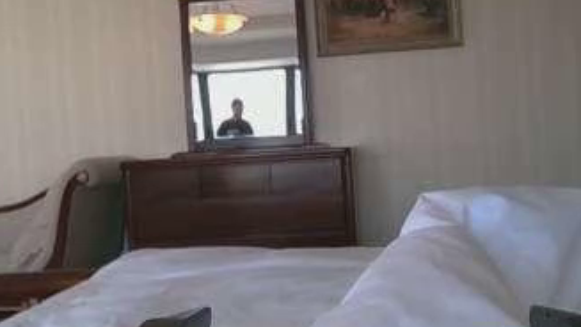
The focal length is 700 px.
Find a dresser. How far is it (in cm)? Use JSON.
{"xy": [272, 196], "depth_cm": 343.9}
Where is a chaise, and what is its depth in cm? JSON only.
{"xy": [16, 253], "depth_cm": 352.2}
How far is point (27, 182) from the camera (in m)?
4.055
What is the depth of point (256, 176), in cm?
344.4
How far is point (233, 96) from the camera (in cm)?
390.5
